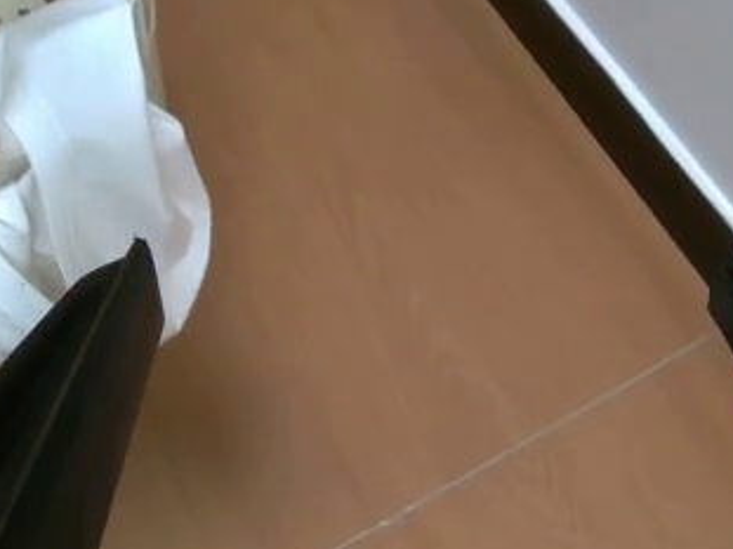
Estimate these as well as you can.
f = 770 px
The z-distance from the camera to point [17, 86] is 48.8 cm.
Relative to the camera, point [689, 222] sits at a depth of 81.7 cm.
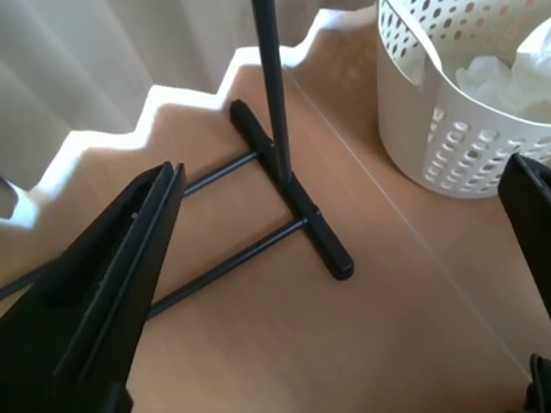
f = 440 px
The z-distance from the camera to point [503, 14] is 77.5 cm.
Relative to the camera, point [542, 348] sits at a depth of 69.4 cm.
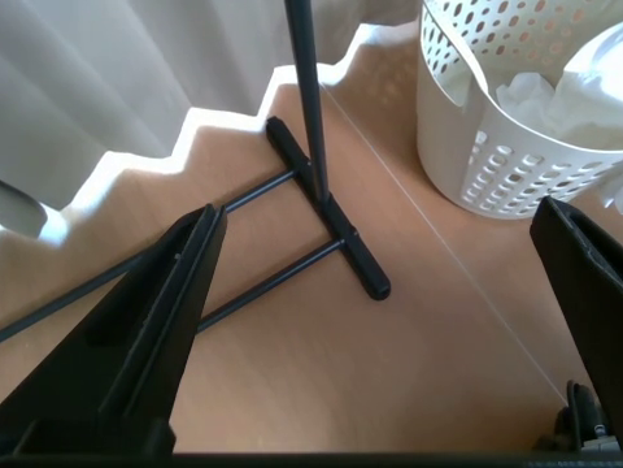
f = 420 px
The z-distance from the camera to point [322, 376] is 71.2 cm.
Relative to the camera, point [347, 212] sits at a depth of 80.4 cm.
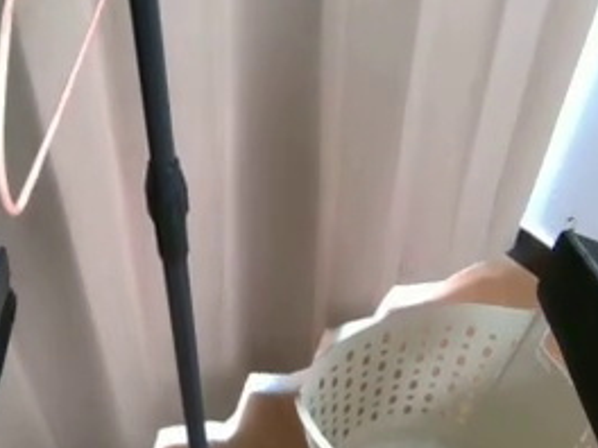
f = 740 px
The z-distance from the camera to point [415, 367] is 126.0 cm.
Relative to the camera, point [300, 114] sits at a depth of 106.7 cm.
